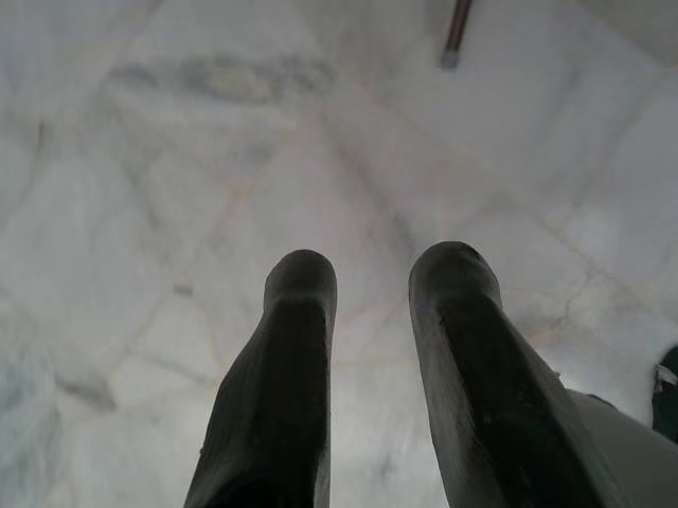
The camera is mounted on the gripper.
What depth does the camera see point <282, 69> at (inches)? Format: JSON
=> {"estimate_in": 25.5}
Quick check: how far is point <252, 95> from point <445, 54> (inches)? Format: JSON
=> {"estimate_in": 11.2}
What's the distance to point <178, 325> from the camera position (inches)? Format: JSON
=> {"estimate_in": 26.4}
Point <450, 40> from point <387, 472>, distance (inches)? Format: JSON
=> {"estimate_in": 24.2}
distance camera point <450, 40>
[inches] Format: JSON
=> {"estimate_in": 23.0}
